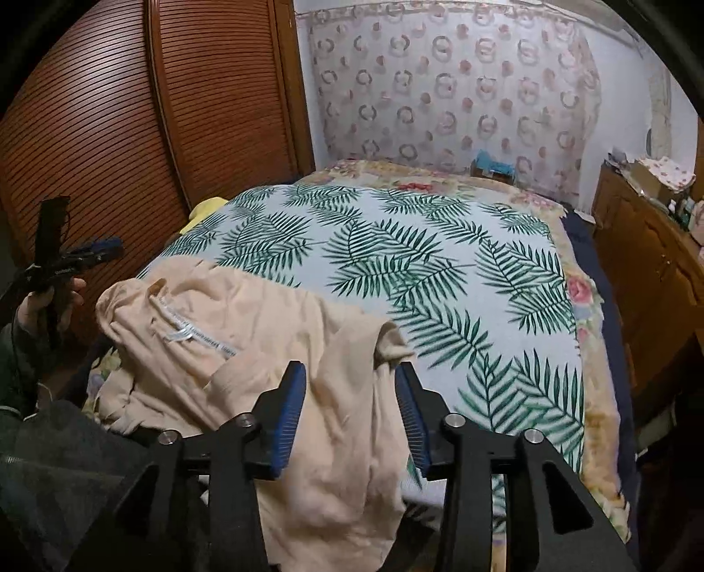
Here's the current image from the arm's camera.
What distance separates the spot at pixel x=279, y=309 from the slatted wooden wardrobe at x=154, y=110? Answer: 98.6 centimetres
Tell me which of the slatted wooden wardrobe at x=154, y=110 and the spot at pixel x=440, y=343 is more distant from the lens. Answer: the slatted wooden wardrobe at x=154, y=110
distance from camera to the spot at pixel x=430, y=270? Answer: 30.5 centimetres
